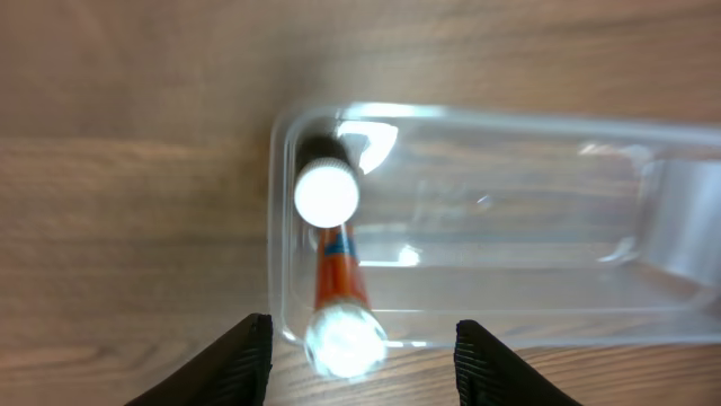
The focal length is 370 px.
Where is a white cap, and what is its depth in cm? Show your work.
Location: (327, 184)
Edge pixels: (326, 158), (326, 227)
Apparent size = 227 - 158 = 69 px
True size ≈ 3.1 cm
Depth = focal length × true size / apparent size = 370 × 3.1 / 69 = 16.6 cm
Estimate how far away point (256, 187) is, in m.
0.275
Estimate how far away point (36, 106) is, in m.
0.244
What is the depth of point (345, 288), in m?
0.173
